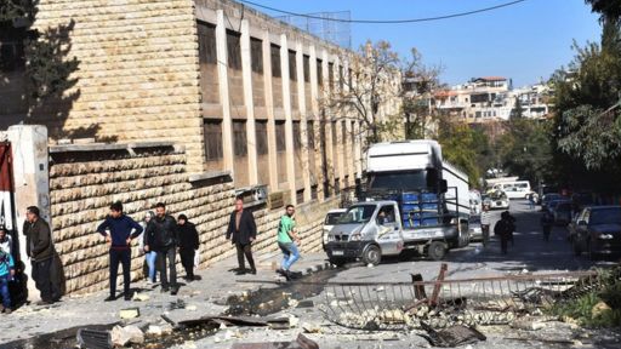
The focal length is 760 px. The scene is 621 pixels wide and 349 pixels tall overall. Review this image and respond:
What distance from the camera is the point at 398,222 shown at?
72.8 ft

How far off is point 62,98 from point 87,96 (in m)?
0.83

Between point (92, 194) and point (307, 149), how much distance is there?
21995mm

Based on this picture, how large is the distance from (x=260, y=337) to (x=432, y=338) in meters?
2.44

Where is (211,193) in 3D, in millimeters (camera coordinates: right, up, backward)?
(-2918, -555, -22376)

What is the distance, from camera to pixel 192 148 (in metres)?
22.9

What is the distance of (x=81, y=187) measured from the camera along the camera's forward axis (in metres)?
15.1

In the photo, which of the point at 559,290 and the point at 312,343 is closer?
the point at 312,343

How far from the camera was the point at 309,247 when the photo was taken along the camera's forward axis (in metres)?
32.2

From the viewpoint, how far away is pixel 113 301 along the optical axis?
1358 centimetres

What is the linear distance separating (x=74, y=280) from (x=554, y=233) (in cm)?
3244

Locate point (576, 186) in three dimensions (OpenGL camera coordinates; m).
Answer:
(19.69, -0.85, -56.07)

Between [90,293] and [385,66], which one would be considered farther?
[385,66]

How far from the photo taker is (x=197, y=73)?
75.3ft

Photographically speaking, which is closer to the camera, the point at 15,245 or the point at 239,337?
the point at 239,337

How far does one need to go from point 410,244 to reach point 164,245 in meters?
9.96

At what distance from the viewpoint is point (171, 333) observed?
11.5 metres

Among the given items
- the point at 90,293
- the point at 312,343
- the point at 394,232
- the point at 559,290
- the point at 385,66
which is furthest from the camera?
the point at 385,66

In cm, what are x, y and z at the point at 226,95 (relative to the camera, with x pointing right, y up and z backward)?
(-285, 268, -2560)

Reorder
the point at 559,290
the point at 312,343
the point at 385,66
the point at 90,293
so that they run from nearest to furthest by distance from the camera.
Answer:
the point at 312,343
the point at 559,290
the point at 90,293
the point at 385,66

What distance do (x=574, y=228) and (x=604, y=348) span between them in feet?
51.4

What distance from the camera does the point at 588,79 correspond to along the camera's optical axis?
128ft

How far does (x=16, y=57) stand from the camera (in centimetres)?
2351
